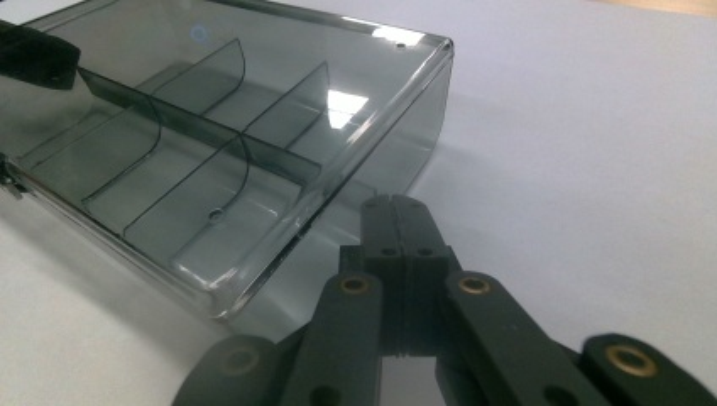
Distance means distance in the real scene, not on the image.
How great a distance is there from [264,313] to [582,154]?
0.145 metres

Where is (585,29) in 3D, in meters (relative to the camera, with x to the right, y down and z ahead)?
(0.142, -0.107, 0.226)

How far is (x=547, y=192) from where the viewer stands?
0.483 ft

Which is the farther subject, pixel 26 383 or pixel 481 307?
pixel 26 383

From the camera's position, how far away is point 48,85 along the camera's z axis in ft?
0.592

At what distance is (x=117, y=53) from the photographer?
0.201 metres

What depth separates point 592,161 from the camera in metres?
0.156

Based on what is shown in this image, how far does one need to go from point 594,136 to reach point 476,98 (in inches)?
2.24

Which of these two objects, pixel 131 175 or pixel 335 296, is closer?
pixel 335 296

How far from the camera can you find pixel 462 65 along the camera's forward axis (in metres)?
0.211

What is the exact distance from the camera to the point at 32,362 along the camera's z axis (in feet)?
0.383

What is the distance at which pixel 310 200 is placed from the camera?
81mm

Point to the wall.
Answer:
[423,144]

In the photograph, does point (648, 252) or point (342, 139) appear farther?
point (342, 139)

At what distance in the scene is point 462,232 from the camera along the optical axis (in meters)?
0.138

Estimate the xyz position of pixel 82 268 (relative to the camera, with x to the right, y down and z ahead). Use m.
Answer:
(-0.105, 0.025, 0.138)

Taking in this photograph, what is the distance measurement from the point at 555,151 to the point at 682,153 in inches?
2.03
